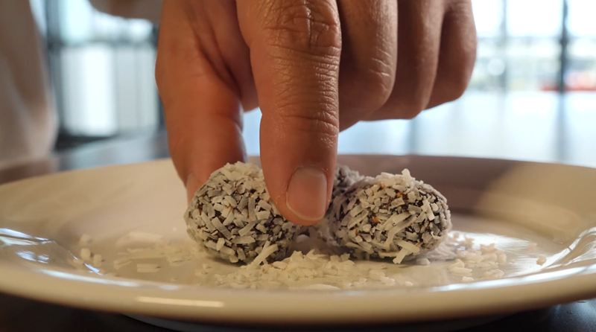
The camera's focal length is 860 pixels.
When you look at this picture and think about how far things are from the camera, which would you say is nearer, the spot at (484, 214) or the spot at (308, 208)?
the spot at (308, 208)
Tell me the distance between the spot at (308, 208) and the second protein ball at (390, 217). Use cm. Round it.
about 2 cm
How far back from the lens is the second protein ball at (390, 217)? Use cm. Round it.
about 21 cm
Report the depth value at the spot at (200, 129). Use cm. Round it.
about 27 cm
